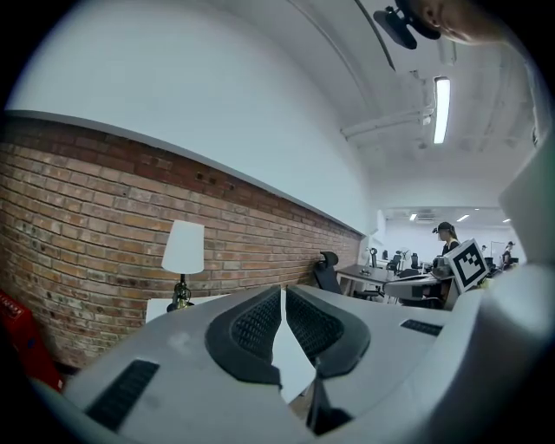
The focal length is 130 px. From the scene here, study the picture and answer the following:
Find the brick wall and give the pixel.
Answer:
(104, 226)

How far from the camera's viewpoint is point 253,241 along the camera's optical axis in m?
0.862

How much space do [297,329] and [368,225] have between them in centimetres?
331.0

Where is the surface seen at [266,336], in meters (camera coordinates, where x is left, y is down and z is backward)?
(0.010, 0.087, -0.080)

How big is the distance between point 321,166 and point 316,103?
0.856 metres

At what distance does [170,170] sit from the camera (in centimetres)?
51.4

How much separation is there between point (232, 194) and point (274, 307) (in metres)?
0.758

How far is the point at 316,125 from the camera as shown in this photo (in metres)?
1.165

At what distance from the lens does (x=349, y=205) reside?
1768 millimetres

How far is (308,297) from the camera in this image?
0.272 ft

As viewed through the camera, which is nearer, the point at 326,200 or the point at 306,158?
the point at 306,158

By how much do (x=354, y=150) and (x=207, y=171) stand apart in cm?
250.8

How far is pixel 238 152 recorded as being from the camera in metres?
0.621

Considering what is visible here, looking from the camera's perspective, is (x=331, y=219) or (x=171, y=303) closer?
(x=171, y=303)

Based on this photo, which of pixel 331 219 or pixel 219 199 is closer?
pixel 219 199

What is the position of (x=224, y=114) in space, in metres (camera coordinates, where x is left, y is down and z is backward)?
(0.295, -0.570, -0.546)

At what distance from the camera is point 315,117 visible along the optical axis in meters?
1.162

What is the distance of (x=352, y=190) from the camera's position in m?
1.867
